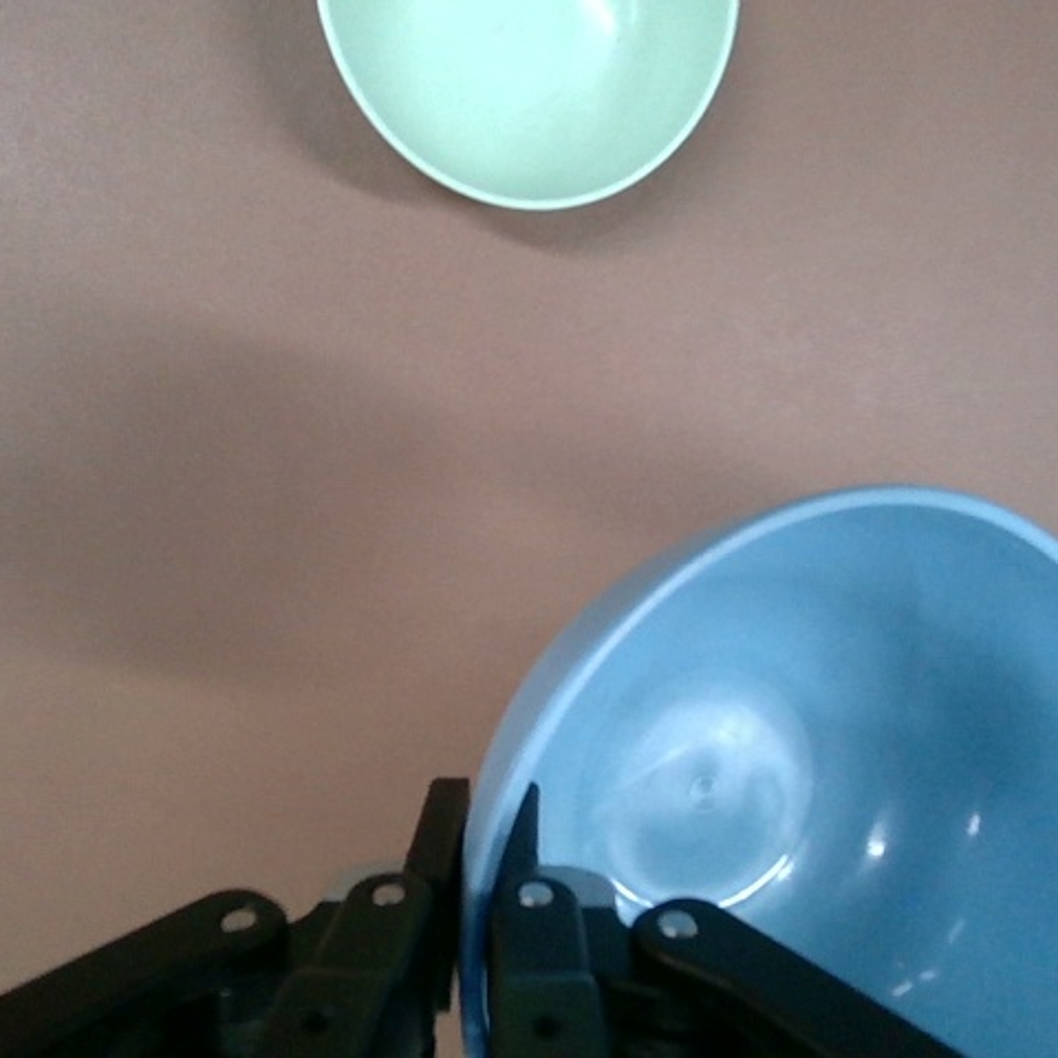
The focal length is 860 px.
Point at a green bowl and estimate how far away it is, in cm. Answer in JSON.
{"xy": [532, 104], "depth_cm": 31.4}
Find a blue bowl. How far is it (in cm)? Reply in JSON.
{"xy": [865, 721], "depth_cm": 19.1}
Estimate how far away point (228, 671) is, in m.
0.362
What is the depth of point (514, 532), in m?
0.371
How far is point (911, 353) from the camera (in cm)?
38.5
